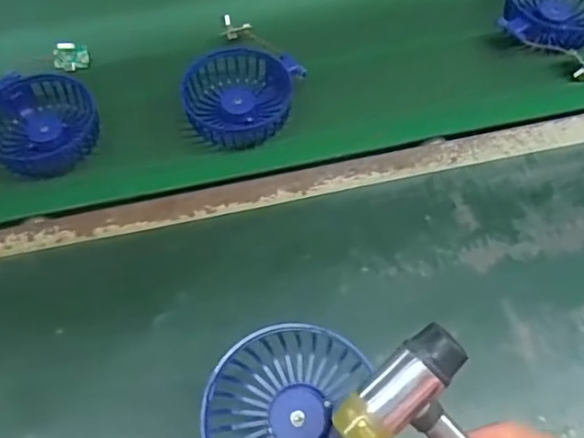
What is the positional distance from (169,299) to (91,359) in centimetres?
6.2

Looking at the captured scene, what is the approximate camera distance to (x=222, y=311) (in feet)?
1.235

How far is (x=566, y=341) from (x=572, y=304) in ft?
0.091

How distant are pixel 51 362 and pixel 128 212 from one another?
0.389ft

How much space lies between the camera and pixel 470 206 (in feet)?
1.379

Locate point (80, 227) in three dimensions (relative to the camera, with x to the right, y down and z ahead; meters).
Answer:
(-0.155, 0.007, 0.405)

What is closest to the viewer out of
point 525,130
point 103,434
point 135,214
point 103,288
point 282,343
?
point 282,343

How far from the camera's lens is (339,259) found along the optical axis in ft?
1.296

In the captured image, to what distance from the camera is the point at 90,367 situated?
1.158ft

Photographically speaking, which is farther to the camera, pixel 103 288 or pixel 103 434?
pixel 103 288

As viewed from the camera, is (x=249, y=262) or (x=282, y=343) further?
(x=249, y=262)

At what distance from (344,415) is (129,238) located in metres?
0.219

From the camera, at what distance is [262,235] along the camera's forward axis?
0.403m

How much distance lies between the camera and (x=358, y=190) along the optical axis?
425mm

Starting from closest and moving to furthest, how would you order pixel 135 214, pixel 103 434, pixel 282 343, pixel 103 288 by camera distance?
pixel 282 343, pixel 103 434, pixel 103 288, pixel 135 214

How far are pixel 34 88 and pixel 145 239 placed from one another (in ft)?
0.571

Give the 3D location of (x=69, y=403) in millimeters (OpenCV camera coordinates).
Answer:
(-138, 114, 341)

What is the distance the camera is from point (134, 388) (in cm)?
34.8

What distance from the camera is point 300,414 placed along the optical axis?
280mm

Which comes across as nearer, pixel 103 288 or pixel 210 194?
pixel 103 288

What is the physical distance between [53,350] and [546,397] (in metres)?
0.310

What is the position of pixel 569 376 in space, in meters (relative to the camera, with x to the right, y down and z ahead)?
(0.171, 0.097, 0.357)

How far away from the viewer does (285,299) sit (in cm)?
38.2
